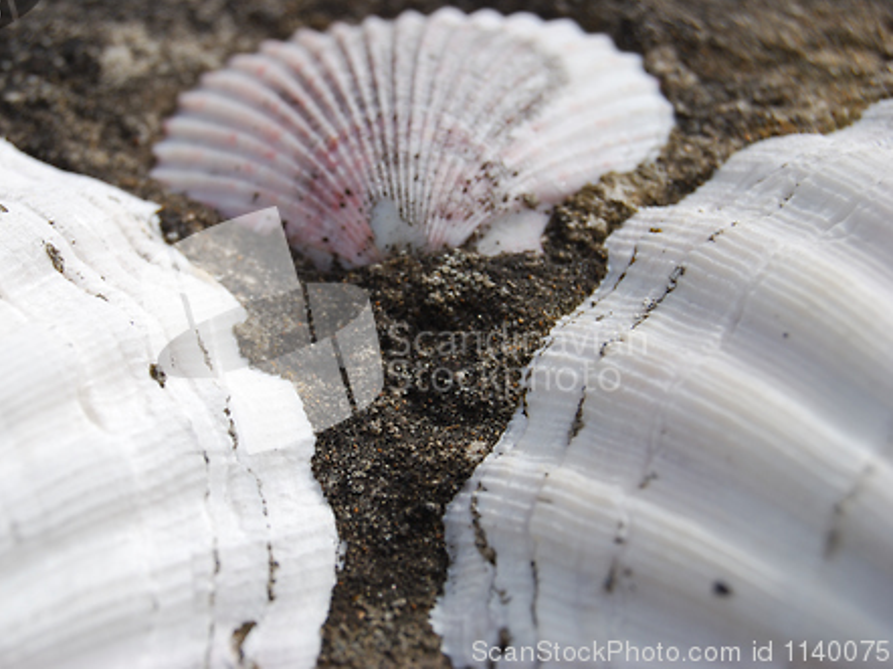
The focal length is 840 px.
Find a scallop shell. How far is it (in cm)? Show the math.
Position in the image: (413, 130)
Opposite edges: (158, 154), (667, 110)
Span in the image = sqrt((667 - 158)**2 + (154 - 110)**2) = 511 px
Real span ~ 5.3 cm
Distance = focal length * real span / span in the image = 840 * 5.3 / 511 = 8.7 cm
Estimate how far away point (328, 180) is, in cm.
8.4
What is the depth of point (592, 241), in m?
0.08
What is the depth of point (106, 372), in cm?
6.4
